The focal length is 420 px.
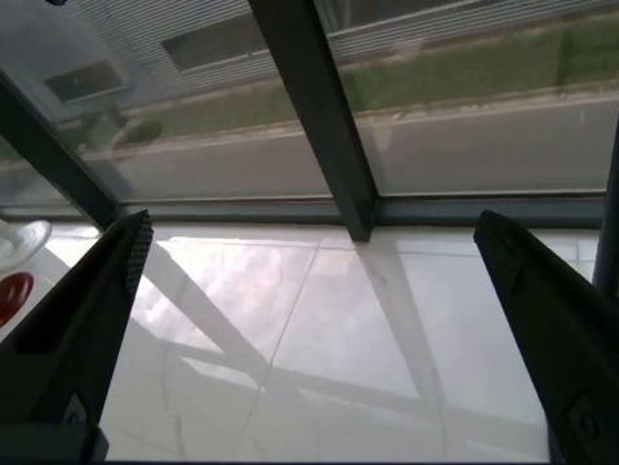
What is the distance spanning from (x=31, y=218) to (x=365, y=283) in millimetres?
2492

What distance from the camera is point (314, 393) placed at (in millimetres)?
1295

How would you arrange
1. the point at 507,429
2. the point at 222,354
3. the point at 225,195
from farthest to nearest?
the point at 225,195, the point at 222,354, the point at 507,429

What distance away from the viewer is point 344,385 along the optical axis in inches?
50.36

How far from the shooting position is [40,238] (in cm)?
250.9

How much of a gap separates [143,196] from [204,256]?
68.6cm

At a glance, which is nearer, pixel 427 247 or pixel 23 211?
pixel 427 247

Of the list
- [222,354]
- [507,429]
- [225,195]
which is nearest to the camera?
[507,429]

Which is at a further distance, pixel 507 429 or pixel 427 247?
pixel 427 247

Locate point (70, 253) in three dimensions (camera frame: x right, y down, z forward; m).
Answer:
(-1.372, 0.122, 2.302)

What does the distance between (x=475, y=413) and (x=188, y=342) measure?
100.8 cm

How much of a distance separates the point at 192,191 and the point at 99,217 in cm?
61.9

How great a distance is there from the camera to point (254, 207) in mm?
1924

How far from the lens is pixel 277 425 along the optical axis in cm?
126.5

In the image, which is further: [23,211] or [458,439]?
[23,211]

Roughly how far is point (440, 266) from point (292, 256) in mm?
567

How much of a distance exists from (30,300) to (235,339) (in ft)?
4.55

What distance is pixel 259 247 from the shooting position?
179.2 cm

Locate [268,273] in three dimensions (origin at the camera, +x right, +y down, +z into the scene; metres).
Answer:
(-0.167, 0.163, 1.681)

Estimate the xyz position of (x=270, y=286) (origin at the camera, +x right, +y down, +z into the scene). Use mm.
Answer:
(-158, 208, 1633)

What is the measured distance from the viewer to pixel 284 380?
1354 millimetres

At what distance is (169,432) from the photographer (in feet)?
4.50

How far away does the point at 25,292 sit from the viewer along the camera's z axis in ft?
7.29
